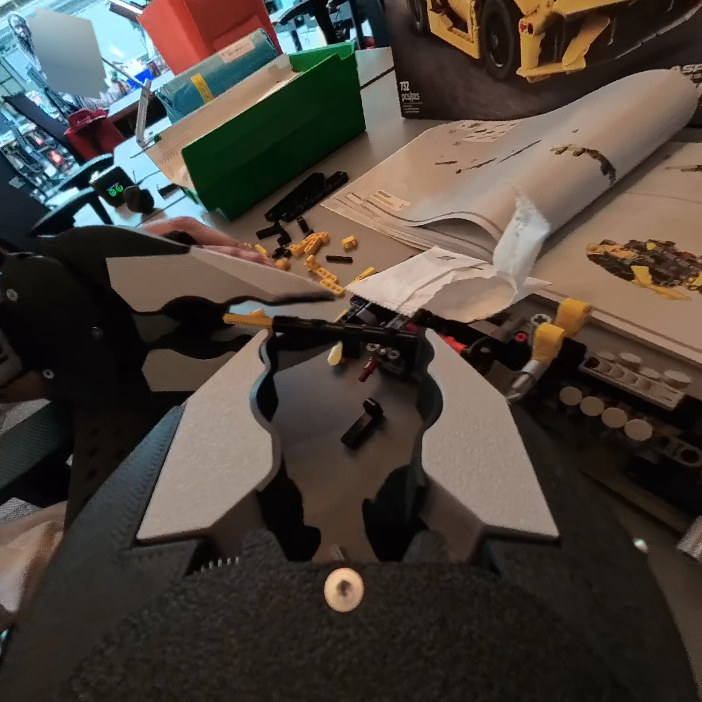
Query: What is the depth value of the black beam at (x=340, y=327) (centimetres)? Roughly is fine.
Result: 15 centimeters.
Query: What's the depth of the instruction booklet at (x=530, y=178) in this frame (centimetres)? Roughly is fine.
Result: 23 centimeters.
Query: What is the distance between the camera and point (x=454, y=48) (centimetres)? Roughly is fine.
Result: 39 centimeters.
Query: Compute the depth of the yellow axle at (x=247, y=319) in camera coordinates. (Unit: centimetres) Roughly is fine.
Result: 15 centimeters.
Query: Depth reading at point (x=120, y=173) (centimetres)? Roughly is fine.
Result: 75 centimeters.
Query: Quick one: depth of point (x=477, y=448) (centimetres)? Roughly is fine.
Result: 8 centimeters.
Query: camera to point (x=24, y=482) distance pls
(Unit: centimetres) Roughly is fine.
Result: 32 centimeters.
